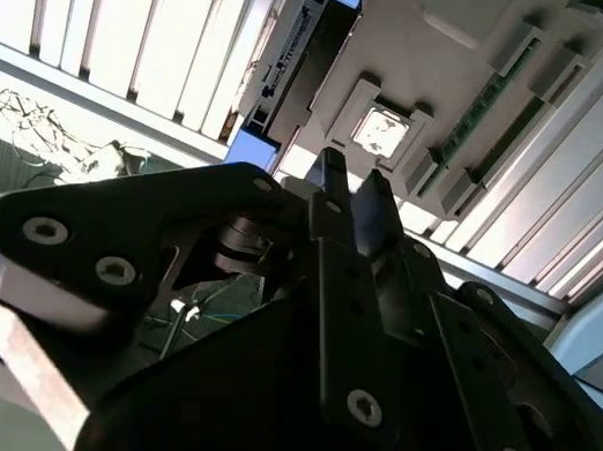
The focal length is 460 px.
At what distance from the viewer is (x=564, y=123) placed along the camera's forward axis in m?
0.348

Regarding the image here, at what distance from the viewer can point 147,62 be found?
13.94 inches

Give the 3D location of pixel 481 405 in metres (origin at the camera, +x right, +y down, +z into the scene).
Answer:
(0.031, 0.031, 0.077)

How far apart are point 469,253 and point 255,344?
382mm

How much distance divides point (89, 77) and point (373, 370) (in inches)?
14.53

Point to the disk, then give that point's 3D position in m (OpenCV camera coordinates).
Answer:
(293,52), at (-0.003, -0.072, 0.189)

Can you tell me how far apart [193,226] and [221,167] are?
2.2 cm

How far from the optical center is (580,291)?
1.423ft

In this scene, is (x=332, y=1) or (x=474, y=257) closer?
(x=332, y=1)

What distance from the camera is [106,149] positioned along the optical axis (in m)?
1.327

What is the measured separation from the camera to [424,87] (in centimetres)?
33.4

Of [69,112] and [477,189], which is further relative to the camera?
[69,112]

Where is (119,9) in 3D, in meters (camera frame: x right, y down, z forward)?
(-0.134, -0.159, 0.333)

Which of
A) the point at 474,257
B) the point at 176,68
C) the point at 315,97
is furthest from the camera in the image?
the point at 474,257

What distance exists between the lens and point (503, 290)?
0.444 meters

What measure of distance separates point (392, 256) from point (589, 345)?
39.9 centimetres

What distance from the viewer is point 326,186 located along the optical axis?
0.133 meters

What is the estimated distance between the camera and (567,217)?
1.287 feet
